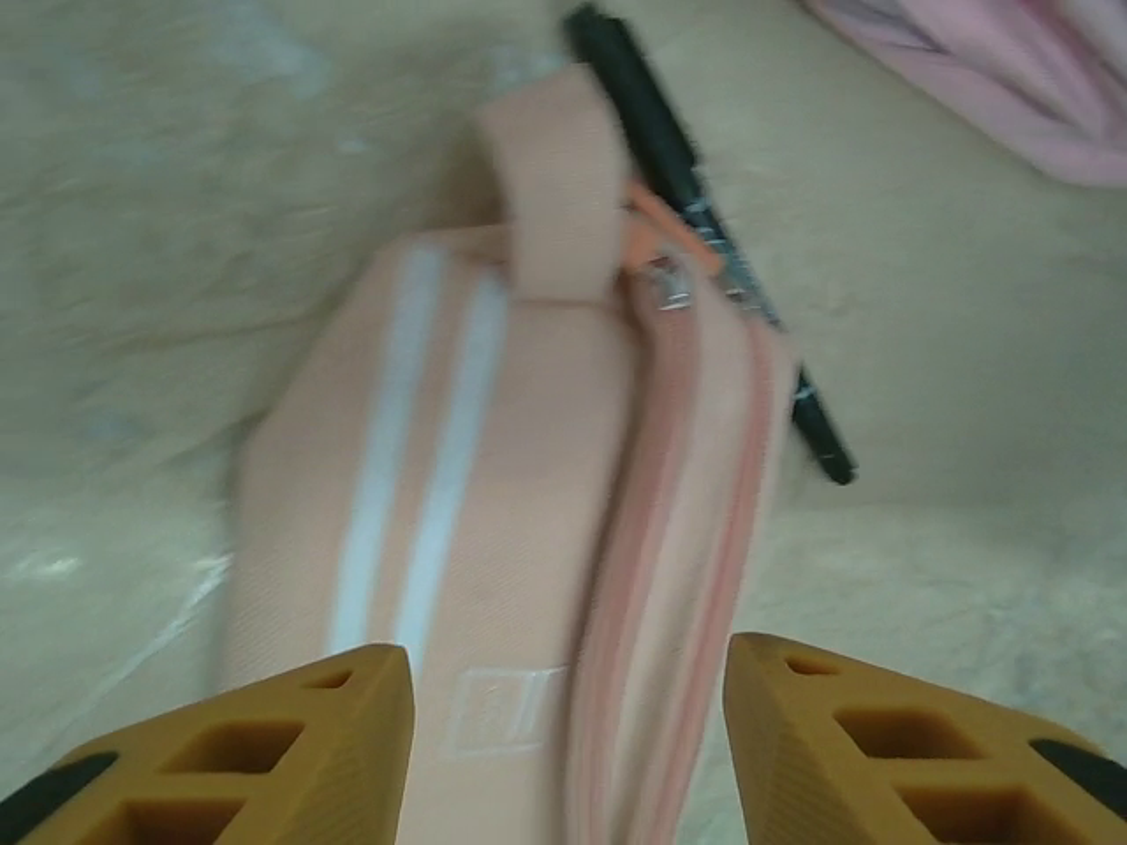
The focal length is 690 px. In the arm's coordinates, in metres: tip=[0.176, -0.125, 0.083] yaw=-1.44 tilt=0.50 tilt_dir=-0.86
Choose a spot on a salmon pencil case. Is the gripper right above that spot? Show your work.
Salmon pencil case: at (511, 529)
Where the gripper would land: (434, 514)
Error right in the picture ≈ 0.018 m
Error up in the picture ≈ -0.005 m
Picture right, in the arm's axes = (cos(yaw), sin(yaw)) = (cos(-1.44), sin(-1.44)) = (0.130, -0.991)
Picture up, in the arm's axes = (-sin(yaw), cos(yaw)) = (0.991, 0.130)
Move = error right × picture right + error up × picture up = 0.018 × (0.130, -0.991) + (-0.005) × (0.991, 0.130) = (-0.003, -0.018) m
New position = tip + move = (0.176, -0.125) + (-0.003, -0.018) = (0.173, -0.143) m
Length of the move = √((-0.003)² + (-0.018)²) = 0.018 m
Lined up (within 0.02 m)? 0.018 < 0.02, so yes
